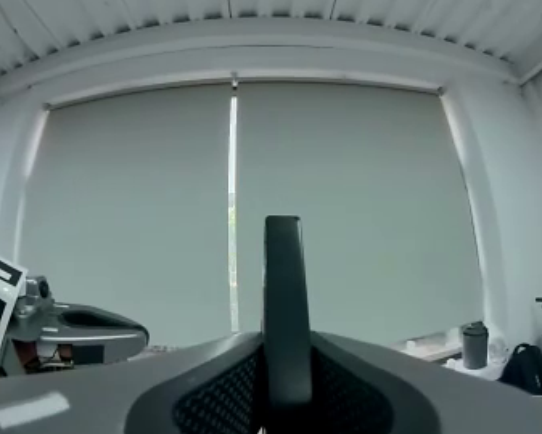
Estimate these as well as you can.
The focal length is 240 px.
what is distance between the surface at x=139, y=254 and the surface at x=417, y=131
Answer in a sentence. The distance from the surface at x=139, y=254 to the surface at x=417, y=131 is 2.1 m.
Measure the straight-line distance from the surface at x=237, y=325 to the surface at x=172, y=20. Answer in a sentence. The surface at x=172, y=20 lies at a distance from the surface at x=237, y=325 of about 2.1 m.
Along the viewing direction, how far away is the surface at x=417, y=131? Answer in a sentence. The surface at x=417, y=131 is at a depth of 1.6 m.
